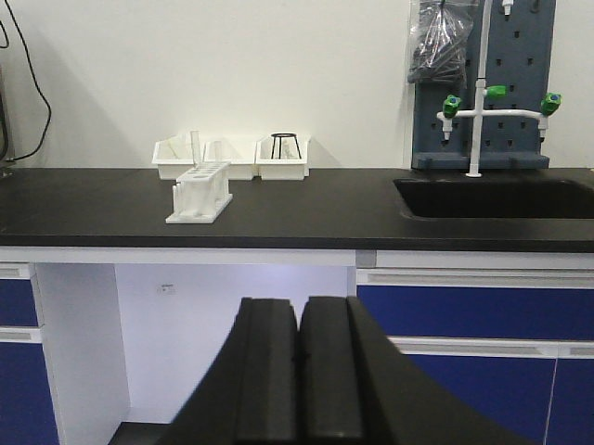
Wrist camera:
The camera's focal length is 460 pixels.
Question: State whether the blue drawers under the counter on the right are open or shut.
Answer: Shut

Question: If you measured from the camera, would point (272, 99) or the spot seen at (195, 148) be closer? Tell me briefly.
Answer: Going with the spot seen at (195, 148).

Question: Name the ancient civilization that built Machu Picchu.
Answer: The Inca

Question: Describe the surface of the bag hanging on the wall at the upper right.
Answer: It is see-through and crinkled, with shiny creases.

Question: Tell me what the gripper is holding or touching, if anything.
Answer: The gripper doesn't appear to be holding or touching anything.

